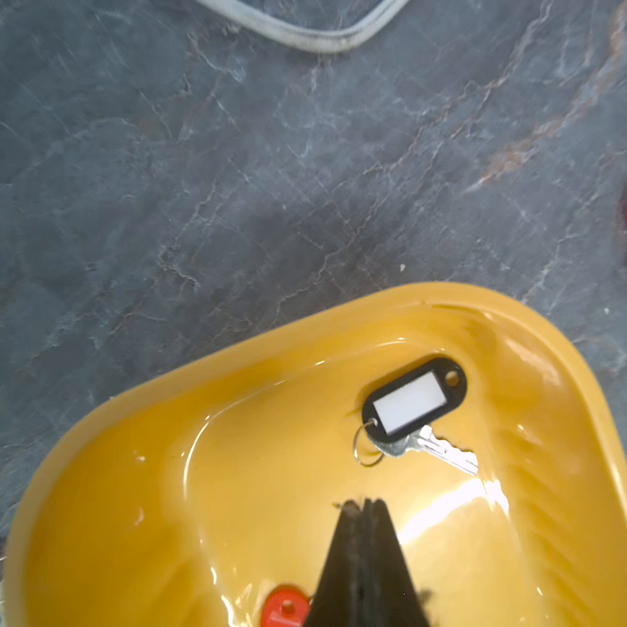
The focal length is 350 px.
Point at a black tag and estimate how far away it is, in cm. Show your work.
Pixel: (415, 399)
Endpoints: (366, 425), (464, 374)
Size in the image = √((464 - 366)² + (425 - 374)²) = 110 px
True size ≈ 4.7 cm
Distance from the camera = focal length × true size / size in the image = 350 × 4.7 / 110 = 15.0 cm
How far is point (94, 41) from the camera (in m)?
0.148
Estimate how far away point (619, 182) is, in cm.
16.3
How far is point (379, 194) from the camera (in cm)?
15.6
